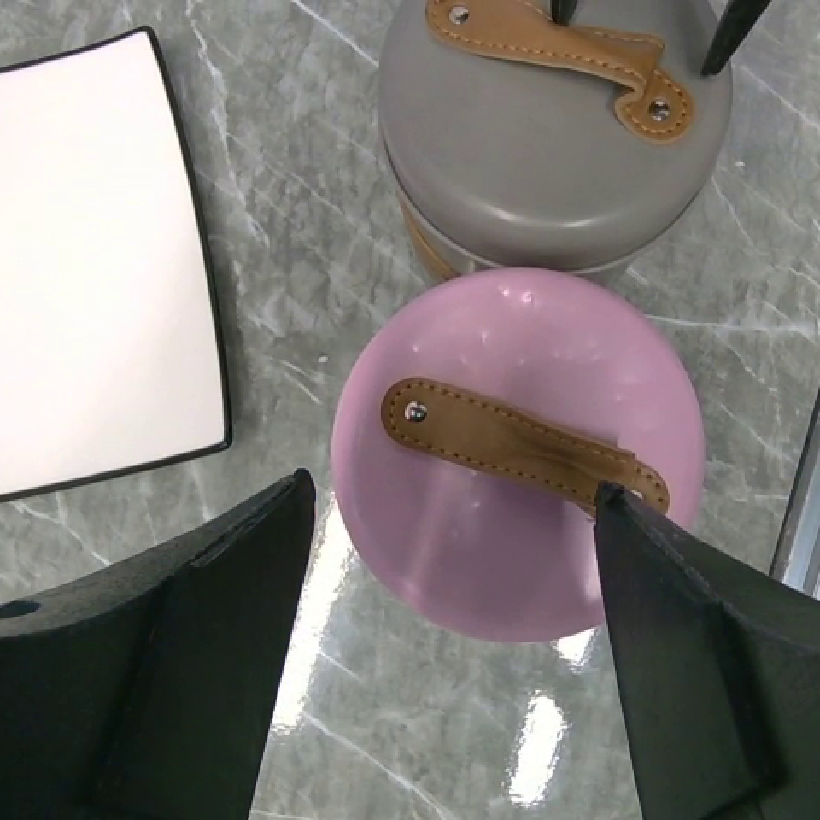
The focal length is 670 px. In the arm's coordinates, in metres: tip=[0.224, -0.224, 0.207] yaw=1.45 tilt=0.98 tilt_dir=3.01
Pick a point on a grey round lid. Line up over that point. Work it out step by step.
Grey round lid: pixel (513, 154)
Where the gripper would land: (456, 491)
Offset right in the image ≈ 0.015 m
Offset up in the image ≈ 0.094 m
Image right, in the arm's axes = (cos(yaw), sin(yaw)) = (cos(1.45), sin(1.45)) = (0.121, 0.993)
Image up, in the arm's axes = (-sin(yaw), cos(yaw)) = (-0.993, 0.121)
Move = offset right × image right + offset up × image up = 0.015 × (0.121, 0.993) + 0.094 × (-0.993, 0.121) = (-0.092, 0.026) m
Goal = tip + move = (0.224, -0.224) + (-0.092, 0.026) = (0.132, -0.198) m
Length of the move = √((-0.092)² + 0.026²) = 0.096 m
Lined up to begin with (within 0.02 m)? 0.096 ≥ 0.02, so no
